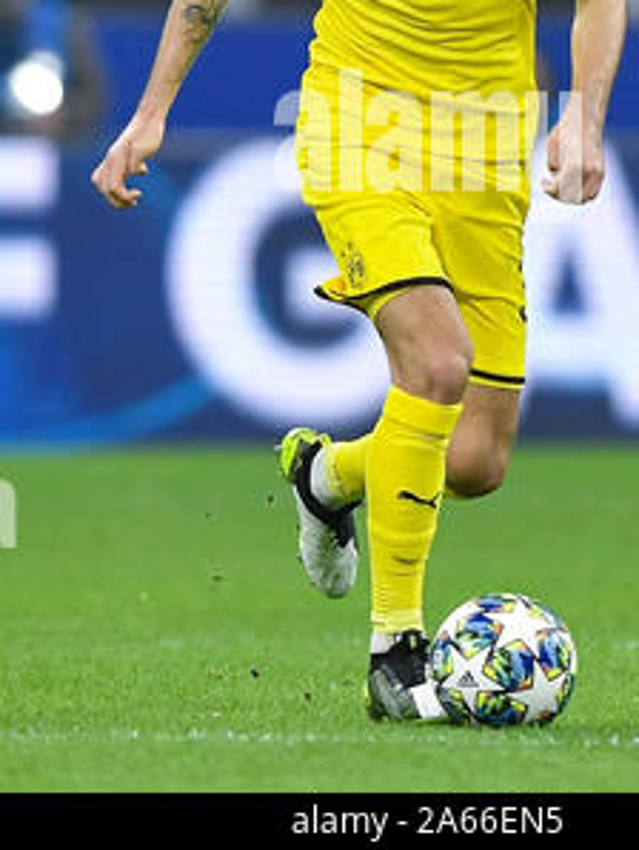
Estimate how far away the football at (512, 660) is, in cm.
1294.5
